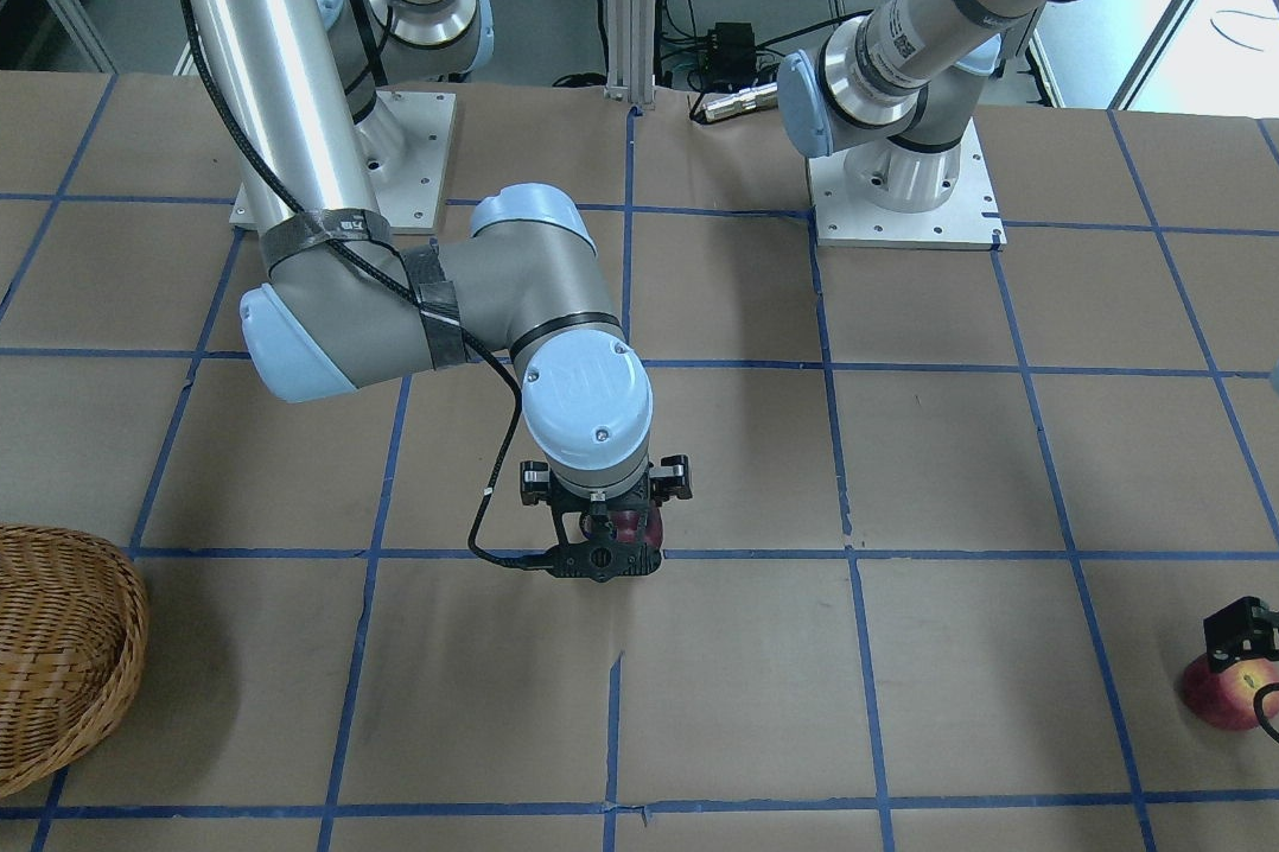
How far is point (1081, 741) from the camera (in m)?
0.777
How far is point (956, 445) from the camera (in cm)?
93.8
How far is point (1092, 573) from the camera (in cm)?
86.6
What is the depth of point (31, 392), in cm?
91.3
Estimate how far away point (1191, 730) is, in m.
0.795
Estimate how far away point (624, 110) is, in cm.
117.2
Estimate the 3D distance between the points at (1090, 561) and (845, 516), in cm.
26.0
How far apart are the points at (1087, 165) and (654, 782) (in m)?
1.009
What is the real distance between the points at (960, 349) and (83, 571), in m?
0.953
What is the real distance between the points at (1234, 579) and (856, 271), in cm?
54.1
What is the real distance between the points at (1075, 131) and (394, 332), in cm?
109.6
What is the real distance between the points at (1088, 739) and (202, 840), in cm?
79.8
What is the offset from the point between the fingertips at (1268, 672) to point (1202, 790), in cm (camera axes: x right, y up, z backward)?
-1.6, -12.9, -6.6
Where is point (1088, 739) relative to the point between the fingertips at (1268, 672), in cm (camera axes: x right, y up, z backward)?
-11.5, -8.7, -7.9
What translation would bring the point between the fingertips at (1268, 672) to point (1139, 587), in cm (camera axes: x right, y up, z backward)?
-2.2, 4.1, -16.1
